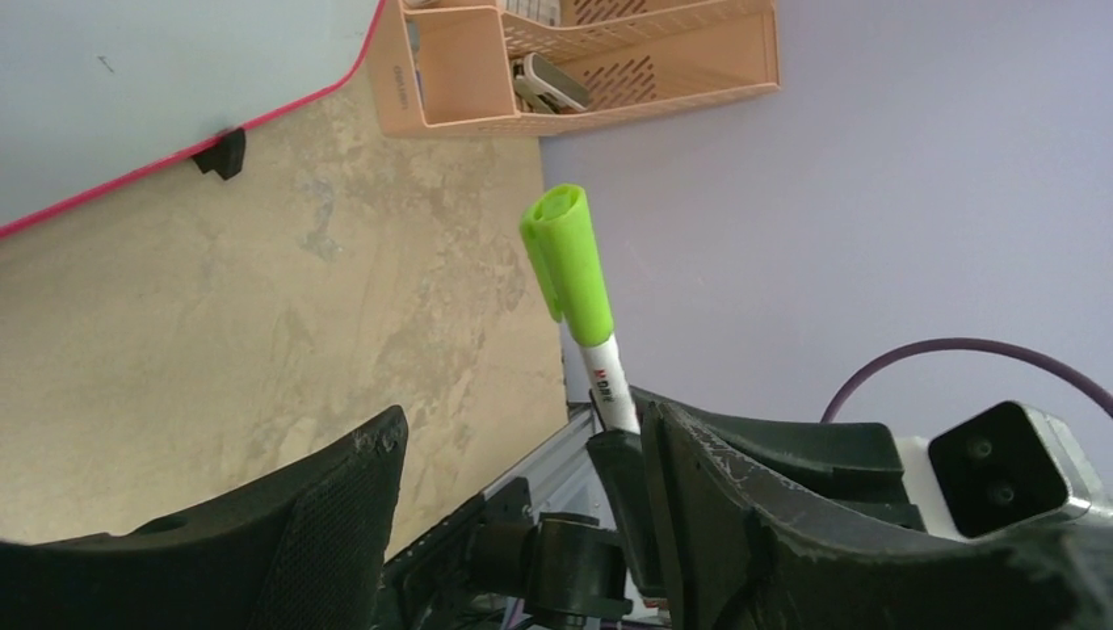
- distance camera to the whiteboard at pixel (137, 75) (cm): 22
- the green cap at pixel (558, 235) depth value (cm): 11
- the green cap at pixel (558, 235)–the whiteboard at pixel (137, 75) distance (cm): 22
